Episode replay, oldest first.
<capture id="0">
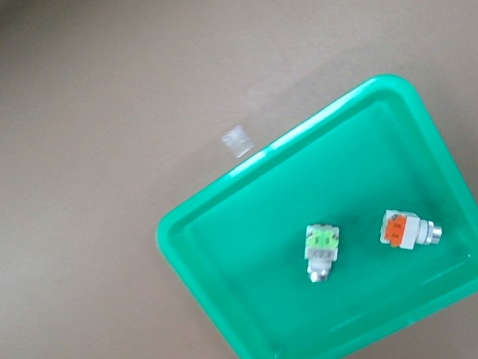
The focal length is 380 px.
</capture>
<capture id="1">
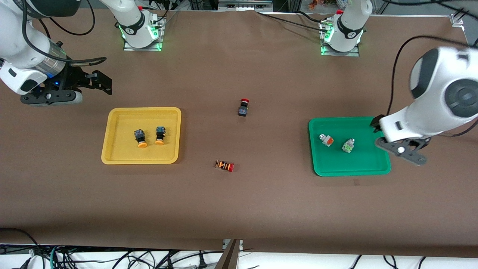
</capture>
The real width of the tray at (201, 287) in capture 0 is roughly 327 mm.
